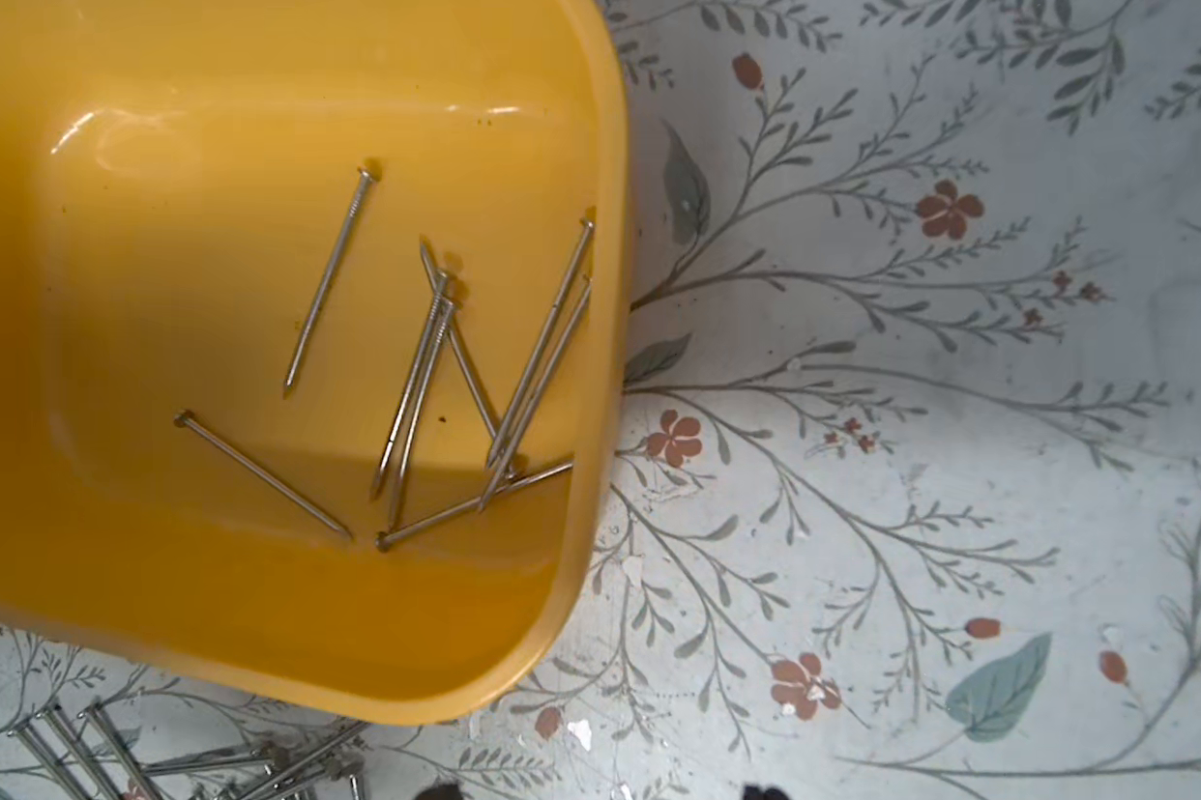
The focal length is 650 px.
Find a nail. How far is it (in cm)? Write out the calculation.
Location: (187, 421)
Edges: (178, 415), (349, 529)
Size in pixels = sqrt((349 - 178)**2 + (529 - 415)**2) = 206 px
True size ~ 7.5 cm
Distance from the camera = focal length * true size / size in pixels = 650 * 7.5 / 206 = 23.7 cm
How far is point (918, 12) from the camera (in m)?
0.170
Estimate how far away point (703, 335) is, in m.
0.189
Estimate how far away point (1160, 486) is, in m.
0.163
